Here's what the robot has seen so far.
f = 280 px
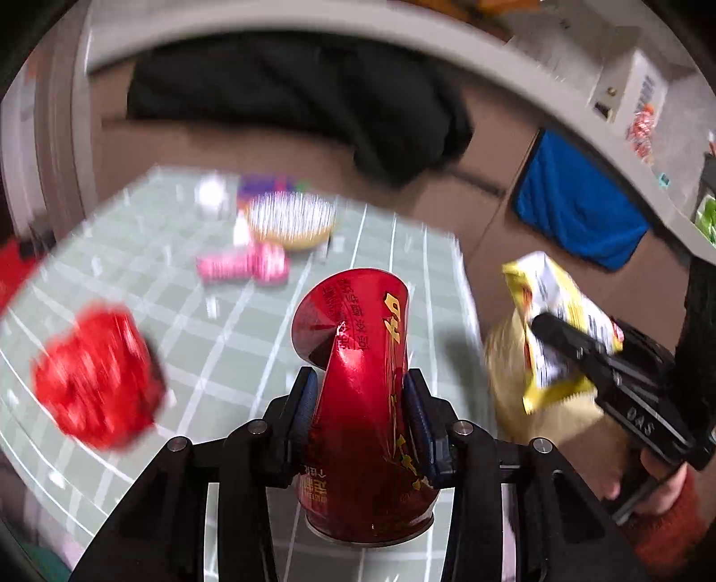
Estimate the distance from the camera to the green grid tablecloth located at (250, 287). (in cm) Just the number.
26.3
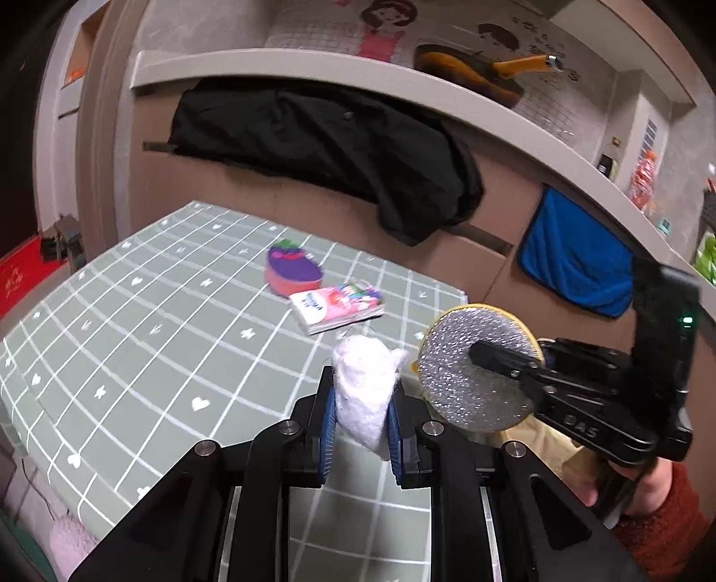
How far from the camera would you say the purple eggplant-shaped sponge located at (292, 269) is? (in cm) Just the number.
34.2
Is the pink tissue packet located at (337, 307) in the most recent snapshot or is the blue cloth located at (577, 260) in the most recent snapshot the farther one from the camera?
blue cloth
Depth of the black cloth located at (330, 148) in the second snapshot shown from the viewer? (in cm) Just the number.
38.7
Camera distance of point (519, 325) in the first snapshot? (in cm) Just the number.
33.5
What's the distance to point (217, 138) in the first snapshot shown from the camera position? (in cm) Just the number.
36.8
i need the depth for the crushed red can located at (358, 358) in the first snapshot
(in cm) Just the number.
9.8
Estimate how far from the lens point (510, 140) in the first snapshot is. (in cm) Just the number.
31.6
